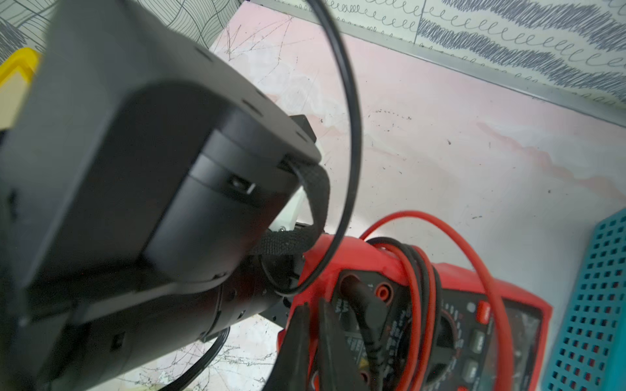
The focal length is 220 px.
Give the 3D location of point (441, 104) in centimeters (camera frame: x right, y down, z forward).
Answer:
(19.4, -12.1, 32.1)

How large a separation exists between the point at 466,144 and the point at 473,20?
0.176 meters

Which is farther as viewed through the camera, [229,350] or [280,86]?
[280,86]

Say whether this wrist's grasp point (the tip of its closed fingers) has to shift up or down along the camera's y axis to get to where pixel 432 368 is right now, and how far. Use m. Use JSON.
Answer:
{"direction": "down", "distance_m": 0.019}

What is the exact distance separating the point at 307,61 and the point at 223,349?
442mm

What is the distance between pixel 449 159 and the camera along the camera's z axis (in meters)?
0.297

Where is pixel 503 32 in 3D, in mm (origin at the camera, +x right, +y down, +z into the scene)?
(276, -213, 311)

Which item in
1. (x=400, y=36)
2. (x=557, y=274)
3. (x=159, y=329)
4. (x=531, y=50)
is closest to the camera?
(x=159, y=329)

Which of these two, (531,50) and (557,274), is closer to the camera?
(557,274)

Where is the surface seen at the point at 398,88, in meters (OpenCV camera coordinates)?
(0.139, -0.153, 0.343)

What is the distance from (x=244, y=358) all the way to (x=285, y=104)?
35.7cm

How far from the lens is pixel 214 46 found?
45.6 cm

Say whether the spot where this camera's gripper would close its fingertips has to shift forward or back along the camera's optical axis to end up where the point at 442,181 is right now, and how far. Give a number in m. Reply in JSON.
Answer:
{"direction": "forward", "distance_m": 0.196}

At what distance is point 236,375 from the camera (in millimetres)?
279

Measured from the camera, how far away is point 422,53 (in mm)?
353

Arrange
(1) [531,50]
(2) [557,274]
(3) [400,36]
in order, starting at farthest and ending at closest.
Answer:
(3) [400,36], (1) [531,50], (2) [557,274]

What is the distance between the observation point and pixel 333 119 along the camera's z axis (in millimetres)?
351

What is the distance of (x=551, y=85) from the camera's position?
298 mm

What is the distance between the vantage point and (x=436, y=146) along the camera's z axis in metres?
0.305

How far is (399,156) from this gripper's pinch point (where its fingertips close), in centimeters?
27.1

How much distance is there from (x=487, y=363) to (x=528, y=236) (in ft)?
0.743

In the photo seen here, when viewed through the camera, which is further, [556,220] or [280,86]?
[280,86]

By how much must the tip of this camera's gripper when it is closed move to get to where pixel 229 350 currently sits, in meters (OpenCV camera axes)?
(-0.106, 0.143, 0.193)

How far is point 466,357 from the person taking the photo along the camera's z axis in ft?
0.221

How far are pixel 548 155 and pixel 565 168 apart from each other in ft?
0.069

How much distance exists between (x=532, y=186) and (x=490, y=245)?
0.293 feet

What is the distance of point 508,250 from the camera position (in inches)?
10.03
